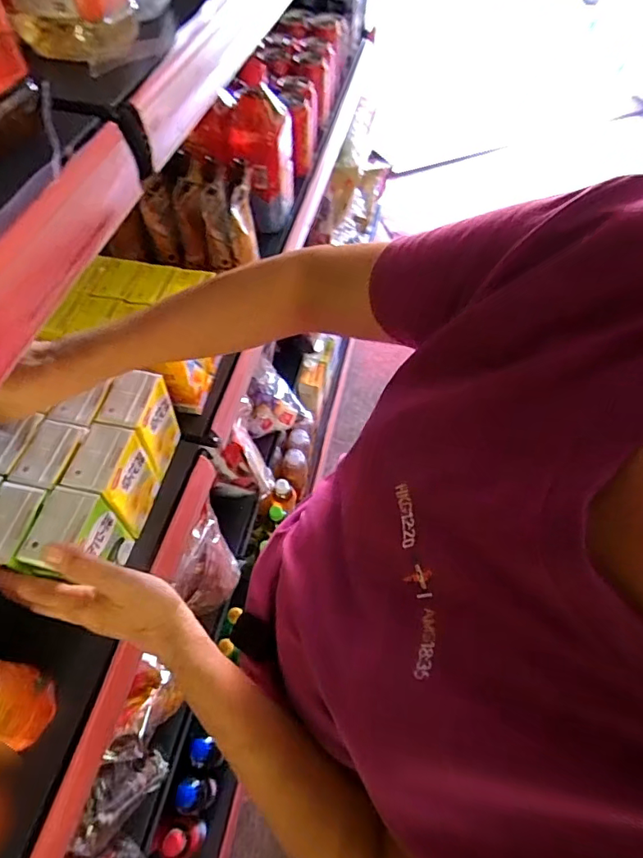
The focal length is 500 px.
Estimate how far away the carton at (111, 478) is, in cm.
47.7
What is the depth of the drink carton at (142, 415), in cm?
51.1
